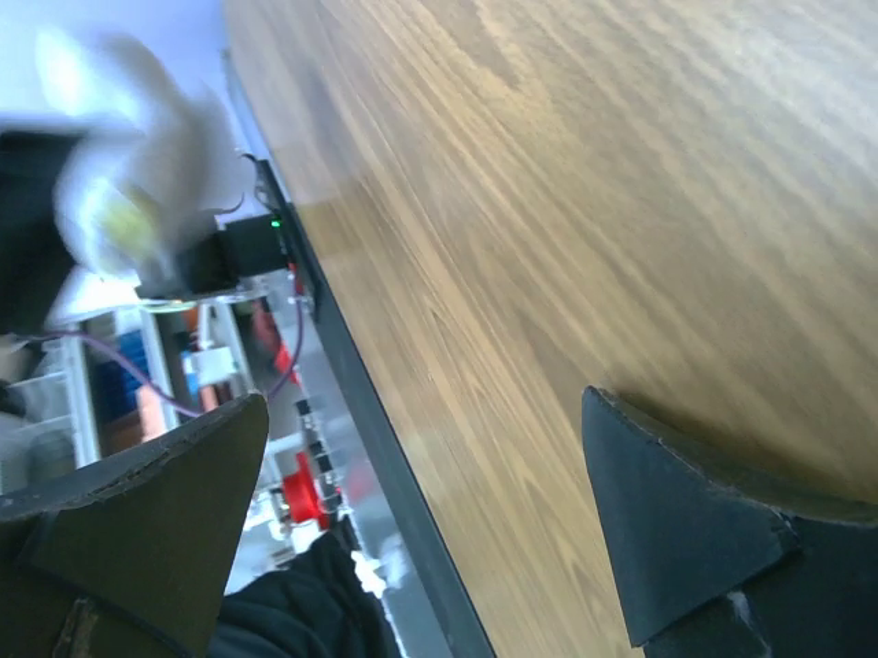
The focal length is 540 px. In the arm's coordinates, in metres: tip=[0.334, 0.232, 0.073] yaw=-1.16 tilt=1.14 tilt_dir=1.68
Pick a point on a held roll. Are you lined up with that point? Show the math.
Held roll: at (124, 151)
Where the gripper would land if lowered vertically: (566, 356)
Gap right in the image ≈ -0.226 m
Gap up in the image ≈ 0.022 m
Image right, in the arm's axes = (cos(yaw), sin(yaw)) = (cos(-1.16), sin(-1.16)) = (0.399, -0.917)
Image up, in the arm's axes = (-sin(yaw), cos(yaw)) = (0.917, 0.399)
Move = gap right · image right + gap up · image up = -0.226 · (0.399, -0.917) + 0.022 · (0.917, 0.399) = (-0.070, 0.216) m
New position = tip + move = (0.334, 0.232) + (-0.070, 0.216) = (0.264, 0.448) m
Distance to move = √((-0.070)² + 0.216²) = 0.227 m
Lined up (within 0.02 m)? 0.227 ≥ 0.02, so no
